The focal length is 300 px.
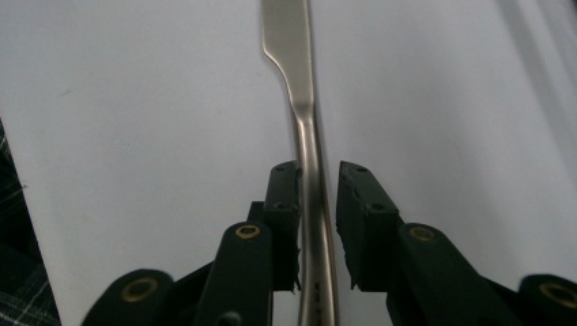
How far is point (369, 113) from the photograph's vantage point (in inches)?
5.22

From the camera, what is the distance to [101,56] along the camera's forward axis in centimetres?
13.4

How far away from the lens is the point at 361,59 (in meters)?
0.135

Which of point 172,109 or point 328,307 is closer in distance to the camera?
point 328,307

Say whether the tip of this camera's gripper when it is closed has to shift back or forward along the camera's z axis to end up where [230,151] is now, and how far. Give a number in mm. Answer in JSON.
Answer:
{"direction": "forward", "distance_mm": 20}

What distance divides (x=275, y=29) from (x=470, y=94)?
9.3cm

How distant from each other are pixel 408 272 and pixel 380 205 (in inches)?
0.73

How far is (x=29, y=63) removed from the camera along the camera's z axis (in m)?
0.134

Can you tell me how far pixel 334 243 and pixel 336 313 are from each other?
2.4 cm

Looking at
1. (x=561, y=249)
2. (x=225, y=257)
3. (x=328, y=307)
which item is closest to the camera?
(x=225, y=257)

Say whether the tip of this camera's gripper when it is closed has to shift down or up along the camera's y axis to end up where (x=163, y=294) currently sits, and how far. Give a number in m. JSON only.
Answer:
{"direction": "down", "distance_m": 0.018}

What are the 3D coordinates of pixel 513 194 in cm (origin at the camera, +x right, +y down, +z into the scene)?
(10.1, 1.4, 13.1)

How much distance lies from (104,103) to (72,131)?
18 millimetres

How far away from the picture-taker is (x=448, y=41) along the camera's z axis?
13.5 cm

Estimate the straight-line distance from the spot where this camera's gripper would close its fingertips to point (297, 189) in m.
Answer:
0.026

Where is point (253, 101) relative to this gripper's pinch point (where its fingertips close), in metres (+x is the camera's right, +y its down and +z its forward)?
(-0.024, -0.034, 0.021)

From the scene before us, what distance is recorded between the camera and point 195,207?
13.2 centimetres

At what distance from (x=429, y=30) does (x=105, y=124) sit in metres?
0.154

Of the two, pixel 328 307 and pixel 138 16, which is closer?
pixel 328 307

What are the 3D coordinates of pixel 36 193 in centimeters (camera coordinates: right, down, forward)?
(-11.2, 1.4, 13.1)

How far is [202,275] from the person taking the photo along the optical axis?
6.5cm

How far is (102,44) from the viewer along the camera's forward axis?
0.135 m

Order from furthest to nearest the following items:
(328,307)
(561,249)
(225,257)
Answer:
(561,249), (328,307), (225,257)

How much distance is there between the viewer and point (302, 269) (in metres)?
0.109

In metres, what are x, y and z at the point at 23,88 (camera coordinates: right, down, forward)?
(-0.119, -0.033, 0.133)

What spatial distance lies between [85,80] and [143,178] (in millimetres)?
52

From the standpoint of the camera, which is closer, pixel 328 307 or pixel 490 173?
pixel 328 307
